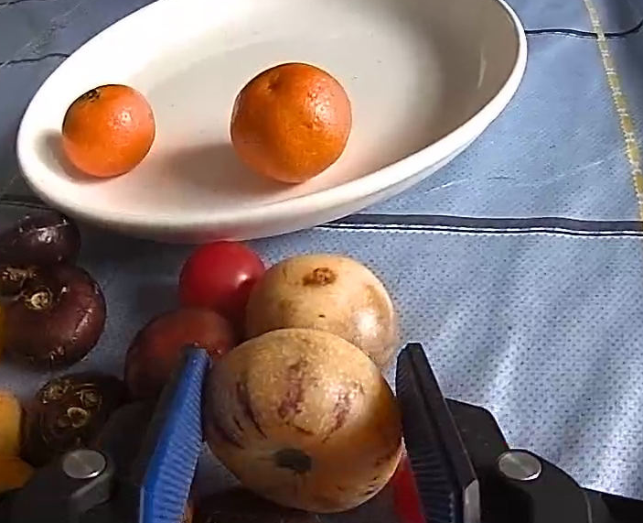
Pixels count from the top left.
1. How distant is pixel [128, 365] from the tan fruit at [301, 419]? Answer in centimeters. No need to be exact.
approximately 7 cm
2. How far off is the tan fruit at [301, 419] from whoever took this picture? Answer in centimeters. No need to be exact.
approximately 11 cm
3. checking depth order, pixel [472, 359] or pixel [28, 499] nearer the camera?
pixel [28, 499]
